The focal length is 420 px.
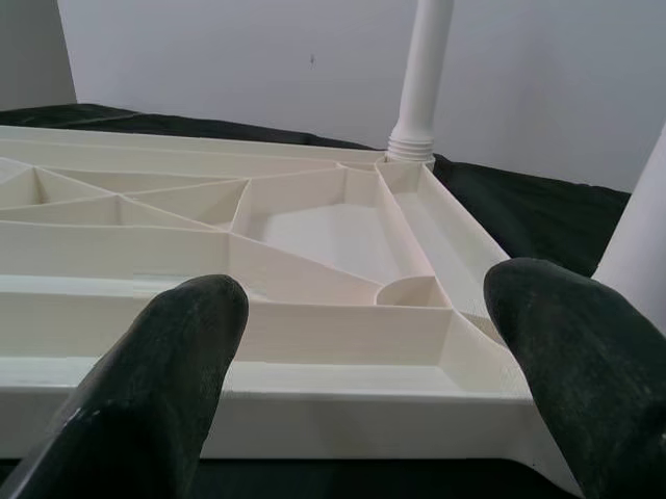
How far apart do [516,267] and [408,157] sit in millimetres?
376

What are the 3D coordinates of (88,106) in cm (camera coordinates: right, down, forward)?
(-39.1, -22.0, 66.5)

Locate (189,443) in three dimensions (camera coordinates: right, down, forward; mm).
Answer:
(-24, 33, 69)

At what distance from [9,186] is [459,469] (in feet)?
1.10

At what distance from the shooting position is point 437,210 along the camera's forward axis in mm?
376

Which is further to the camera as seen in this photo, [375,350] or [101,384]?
[375,350]

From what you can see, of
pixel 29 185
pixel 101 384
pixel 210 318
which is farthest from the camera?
pixel 29 185

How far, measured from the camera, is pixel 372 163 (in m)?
0.42

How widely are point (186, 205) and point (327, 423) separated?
203mm

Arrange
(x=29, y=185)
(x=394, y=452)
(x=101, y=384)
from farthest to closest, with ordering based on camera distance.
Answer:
(x=29, y=185) → (x=394, y=452) → (x=101, y=384)

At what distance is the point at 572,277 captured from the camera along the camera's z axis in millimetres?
79

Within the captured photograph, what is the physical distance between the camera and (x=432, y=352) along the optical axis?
0.645ft

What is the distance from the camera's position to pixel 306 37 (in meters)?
0.53

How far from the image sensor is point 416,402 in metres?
0.14

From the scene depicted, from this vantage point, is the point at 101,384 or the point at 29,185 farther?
the point at 29,185

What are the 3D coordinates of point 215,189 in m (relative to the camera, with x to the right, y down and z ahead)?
(-0.086, -0.040, 0.306)

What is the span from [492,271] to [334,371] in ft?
0.36

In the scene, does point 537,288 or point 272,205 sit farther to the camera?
point 272,205

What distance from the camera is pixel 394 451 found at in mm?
158

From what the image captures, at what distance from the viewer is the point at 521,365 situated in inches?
3.45

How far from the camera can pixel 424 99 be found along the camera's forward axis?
43.7cm

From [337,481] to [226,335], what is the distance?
95 millimetres

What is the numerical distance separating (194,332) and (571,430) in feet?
0.22
